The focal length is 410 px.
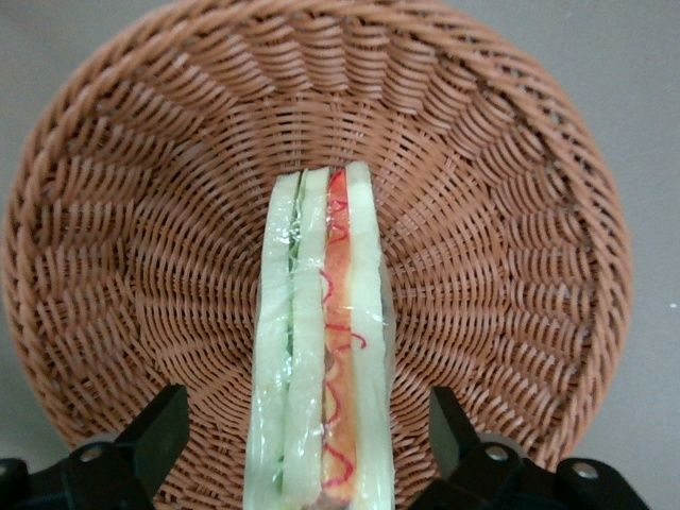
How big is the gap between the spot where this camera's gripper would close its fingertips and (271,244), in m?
0.07

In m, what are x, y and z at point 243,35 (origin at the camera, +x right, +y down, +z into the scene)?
(-0.041, -0.093, 0.170)

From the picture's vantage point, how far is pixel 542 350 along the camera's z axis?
0.22m

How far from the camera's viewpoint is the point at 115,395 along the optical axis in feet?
0.76

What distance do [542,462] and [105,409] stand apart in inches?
9.21

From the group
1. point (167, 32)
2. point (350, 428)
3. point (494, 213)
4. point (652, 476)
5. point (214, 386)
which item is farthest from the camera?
point (652, 476)

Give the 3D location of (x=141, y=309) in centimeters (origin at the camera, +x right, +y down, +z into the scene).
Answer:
(-11.8, 2.9, 24.1)

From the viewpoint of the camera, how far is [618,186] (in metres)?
0.23

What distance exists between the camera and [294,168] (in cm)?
21.1

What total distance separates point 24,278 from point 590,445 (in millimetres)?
344

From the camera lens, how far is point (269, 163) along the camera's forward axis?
210 millimetres

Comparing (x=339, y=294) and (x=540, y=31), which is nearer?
(x=339, y=294)

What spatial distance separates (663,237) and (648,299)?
0.123 feet

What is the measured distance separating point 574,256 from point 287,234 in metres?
0.13

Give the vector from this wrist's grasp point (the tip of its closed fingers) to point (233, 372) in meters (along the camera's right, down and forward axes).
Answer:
(-0.054, 0.015, 0.085)

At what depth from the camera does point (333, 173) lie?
0.20 m

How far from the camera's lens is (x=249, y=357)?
24.4cm

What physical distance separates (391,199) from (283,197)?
0.06 meters

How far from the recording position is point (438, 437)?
0.13 m

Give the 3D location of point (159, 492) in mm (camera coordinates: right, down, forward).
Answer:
(-103, 131, 231)

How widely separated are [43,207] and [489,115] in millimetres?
206

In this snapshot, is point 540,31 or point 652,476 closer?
point 540,31

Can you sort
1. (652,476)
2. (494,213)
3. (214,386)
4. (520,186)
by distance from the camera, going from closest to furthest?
(520,186) < (494,213) < (214,386) < (652,476)

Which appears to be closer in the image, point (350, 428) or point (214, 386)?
point (350, 428)

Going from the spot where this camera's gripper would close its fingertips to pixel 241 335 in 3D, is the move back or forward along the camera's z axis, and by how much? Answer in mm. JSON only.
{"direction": "forward", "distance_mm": 77}

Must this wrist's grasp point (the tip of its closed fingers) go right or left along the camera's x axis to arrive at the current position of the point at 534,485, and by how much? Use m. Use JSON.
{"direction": "right", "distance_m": 0.059}

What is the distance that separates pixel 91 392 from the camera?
22.3 cm
